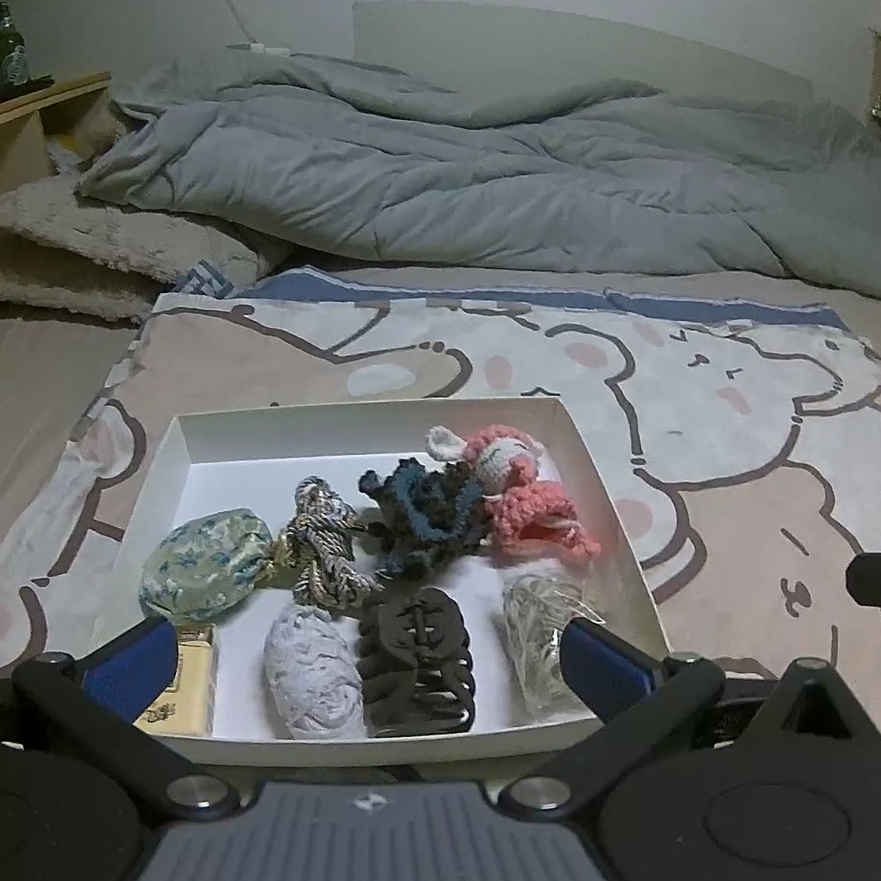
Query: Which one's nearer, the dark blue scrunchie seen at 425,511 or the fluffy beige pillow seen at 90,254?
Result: The dark blue scrunchie
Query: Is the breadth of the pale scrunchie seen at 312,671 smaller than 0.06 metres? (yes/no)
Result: Yes
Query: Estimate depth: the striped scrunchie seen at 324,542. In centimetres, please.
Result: 35.3 centimetres
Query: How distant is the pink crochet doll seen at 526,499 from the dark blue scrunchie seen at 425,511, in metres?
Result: 0.066 metres
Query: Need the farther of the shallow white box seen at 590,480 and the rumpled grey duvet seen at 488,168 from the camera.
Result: The rumpled grey duvet
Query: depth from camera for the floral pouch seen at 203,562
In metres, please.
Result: 0.354 metres
